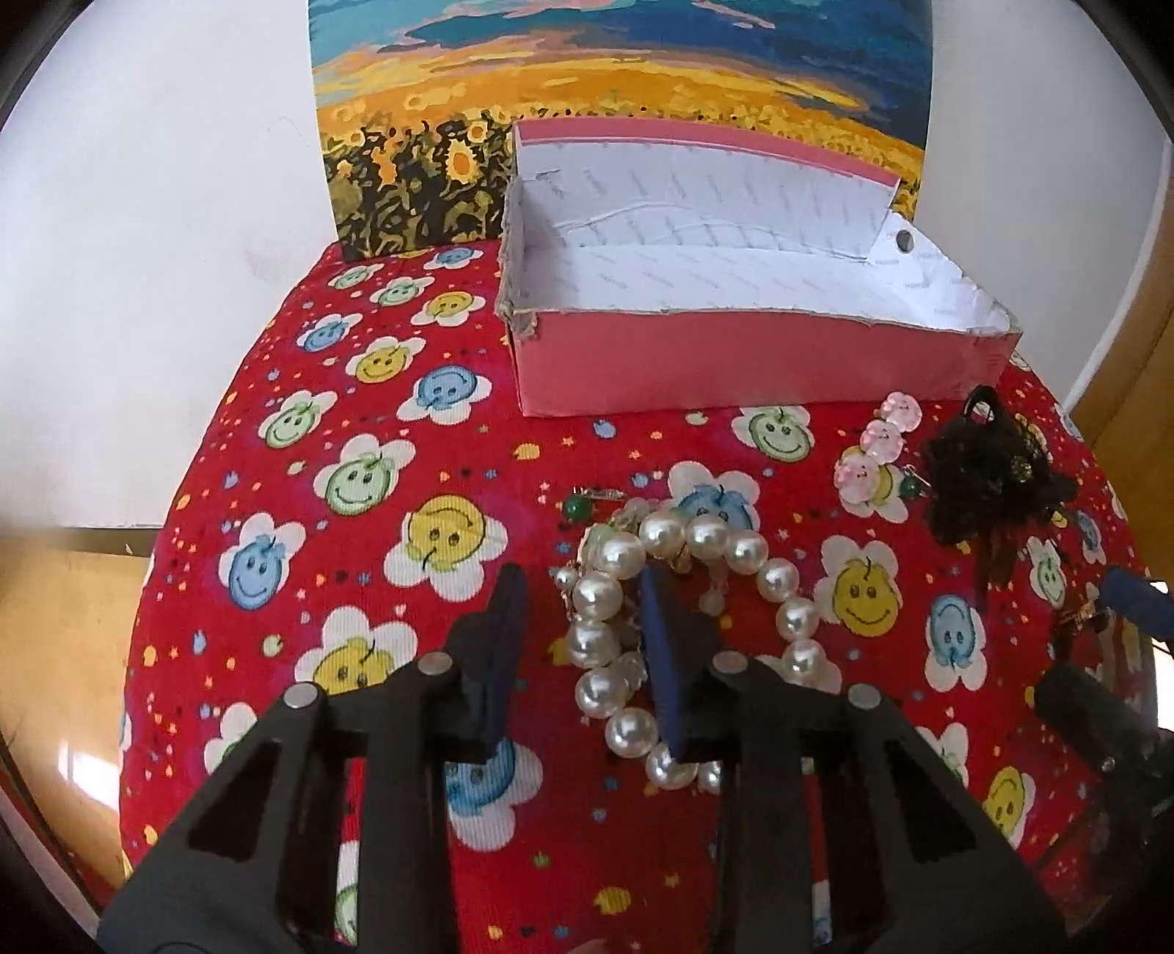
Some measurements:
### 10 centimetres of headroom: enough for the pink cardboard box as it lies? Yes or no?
Yes

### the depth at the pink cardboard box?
Around 25.1 centimetres

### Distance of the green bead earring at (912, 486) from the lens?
Around 14.9 centimetres

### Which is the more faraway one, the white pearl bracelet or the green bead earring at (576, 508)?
The green bead earring

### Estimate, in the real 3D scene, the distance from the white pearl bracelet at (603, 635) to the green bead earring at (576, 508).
Around 4.5 centimetres

